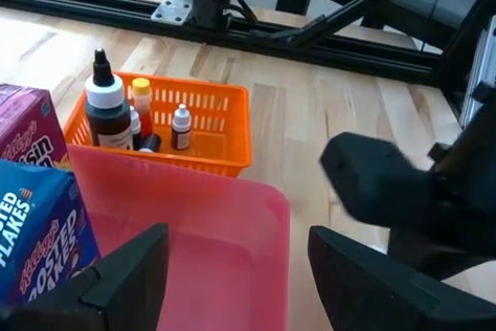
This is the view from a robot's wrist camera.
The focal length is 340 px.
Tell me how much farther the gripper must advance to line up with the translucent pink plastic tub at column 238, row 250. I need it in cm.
14.3

